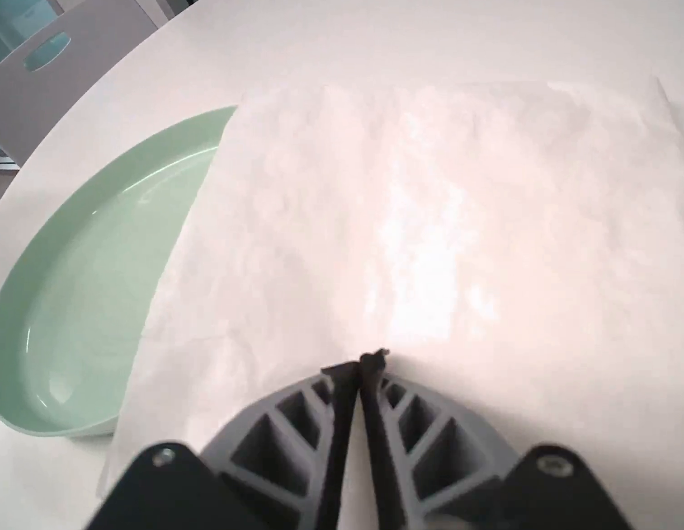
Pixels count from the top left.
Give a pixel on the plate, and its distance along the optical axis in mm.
(x=85, y=289), 222 millimetres
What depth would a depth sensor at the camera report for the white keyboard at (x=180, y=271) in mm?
white keyboard not visible
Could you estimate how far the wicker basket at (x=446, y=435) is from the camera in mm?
can't see any wicker basket
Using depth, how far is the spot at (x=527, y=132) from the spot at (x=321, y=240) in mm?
90
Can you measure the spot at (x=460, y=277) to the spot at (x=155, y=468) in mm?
100
